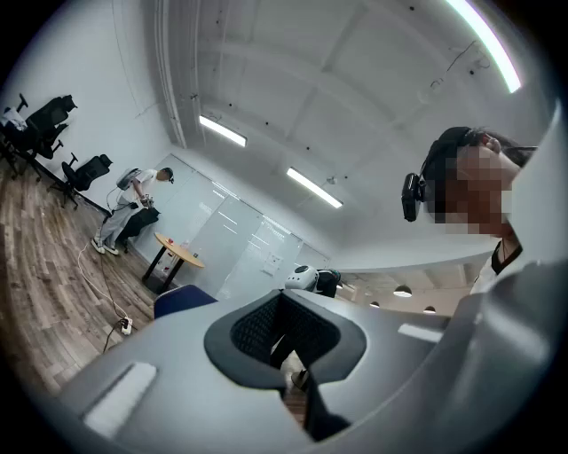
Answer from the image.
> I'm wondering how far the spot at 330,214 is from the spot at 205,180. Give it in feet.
around 11.7 ft
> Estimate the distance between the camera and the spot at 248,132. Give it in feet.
around 9.4 ft
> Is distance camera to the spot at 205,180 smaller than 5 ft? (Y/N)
N
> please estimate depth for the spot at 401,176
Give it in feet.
around 6.7 ft
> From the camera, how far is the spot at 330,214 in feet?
around 12.8 ft
